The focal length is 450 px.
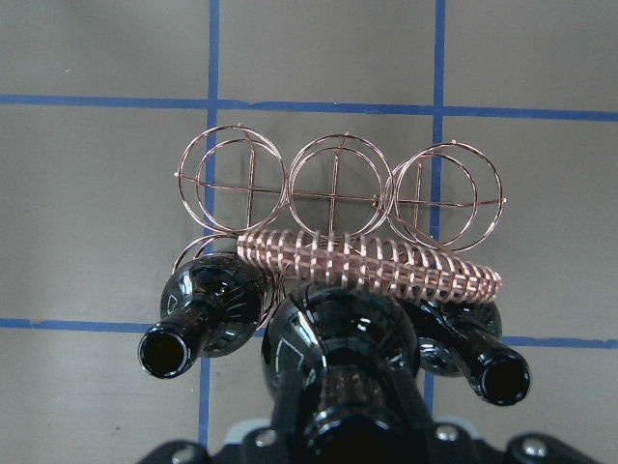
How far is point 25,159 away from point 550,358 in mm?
598

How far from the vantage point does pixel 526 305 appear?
472 mm

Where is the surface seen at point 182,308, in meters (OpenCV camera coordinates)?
(-0.074, 0.045, 0.250)

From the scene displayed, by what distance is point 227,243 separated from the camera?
18.58 inches

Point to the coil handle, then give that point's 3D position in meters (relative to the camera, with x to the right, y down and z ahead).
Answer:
(377, 259), at (0.022, 0.011, 0.157)

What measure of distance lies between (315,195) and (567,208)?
265mm

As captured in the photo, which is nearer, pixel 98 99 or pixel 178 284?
pixel 178 284

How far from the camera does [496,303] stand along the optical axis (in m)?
0.47

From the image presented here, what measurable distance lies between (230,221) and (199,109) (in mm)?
122

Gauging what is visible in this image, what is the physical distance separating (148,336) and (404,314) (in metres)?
0.13

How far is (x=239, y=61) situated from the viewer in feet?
1.53

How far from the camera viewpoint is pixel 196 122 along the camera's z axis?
470 mm

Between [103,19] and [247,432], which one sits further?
[103,19]

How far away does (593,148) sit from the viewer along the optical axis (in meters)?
0.47

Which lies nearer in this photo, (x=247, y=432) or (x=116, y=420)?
(x=247, y=432)

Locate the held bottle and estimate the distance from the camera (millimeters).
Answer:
(334,348), 175 millimeters

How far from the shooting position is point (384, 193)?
1.533 feet

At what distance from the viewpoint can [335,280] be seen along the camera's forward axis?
15.7 cm

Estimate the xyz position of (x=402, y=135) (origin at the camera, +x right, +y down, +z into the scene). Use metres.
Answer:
(0.092, -0.098, 0.469)
